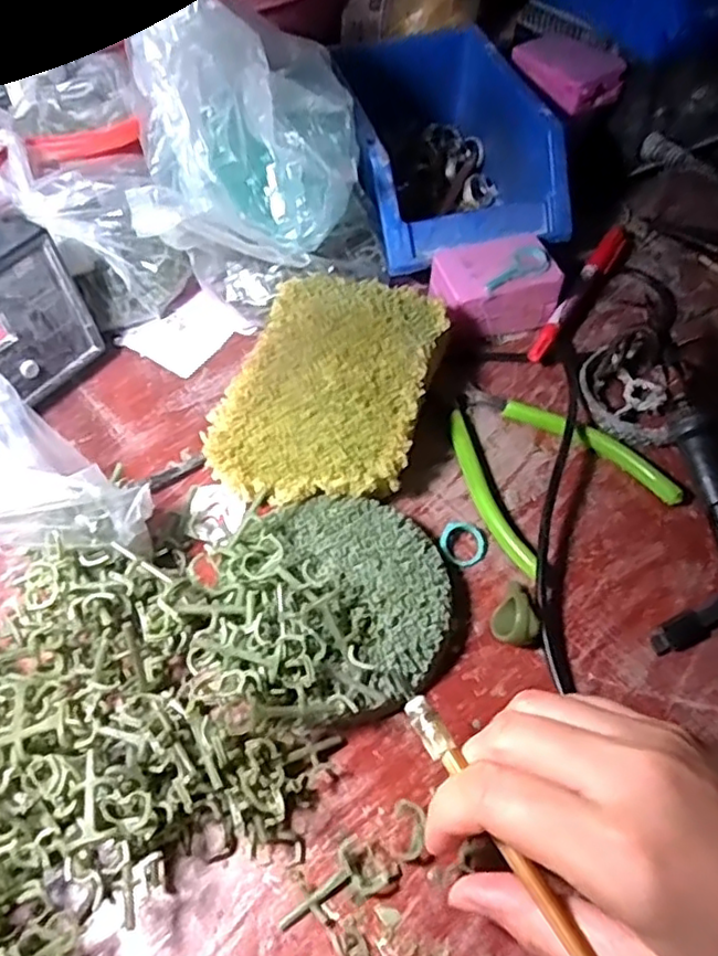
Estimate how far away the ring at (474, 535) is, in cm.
34.2
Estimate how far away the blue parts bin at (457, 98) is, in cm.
46.3
